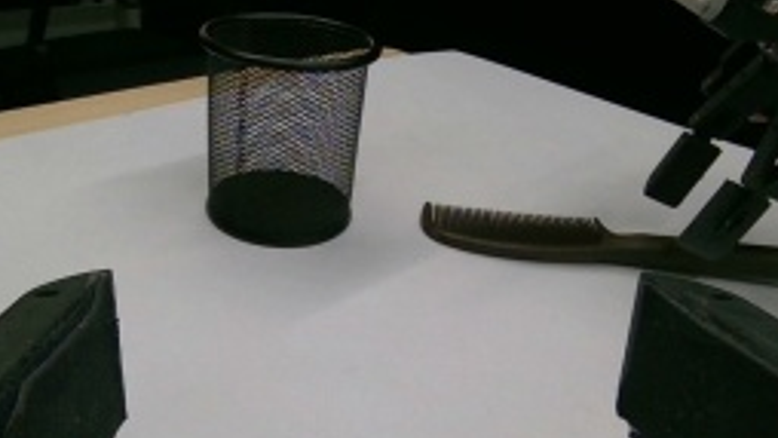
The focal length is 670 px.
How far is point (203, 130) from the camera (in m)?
0.477
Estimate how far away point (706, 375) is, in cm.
8.5
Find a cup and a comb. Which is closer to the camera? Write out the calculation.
Cup: at (301, 157), depth ≈ 32.7 cm
Comb: at (549, 240), depth ≈ 36.8 cm
Depths: 32.7 < 36.8
Answer: cup
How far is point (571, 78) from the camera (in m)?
1.332
